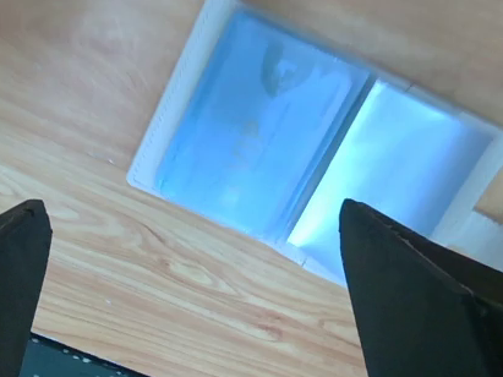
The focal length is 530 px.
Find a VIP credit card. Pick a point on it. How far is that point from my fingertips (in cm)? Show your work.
Where the fingertips would meet: at (173, 216), depth ≈ 14.9 cm
VIP credit card: at (277, 94), depth ≈ 24.1 cm
Forward = object depth - fingertip depth = 24.1 - 14.9 = 9.2 cm
Right of the fingertips ≈ 4.4 cm
Down from the fingertips ≈ -4.4 cm
Straight-line distance = sqrt(forward^2 + right^2 + down^2) = sqrt(9.2^2 + 4.4^2 + (-4.4)^2) = 11.1 cm
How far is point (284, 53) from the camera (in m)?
0.235
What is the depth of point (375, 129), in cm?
24.3
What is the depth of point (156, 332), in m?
0.298
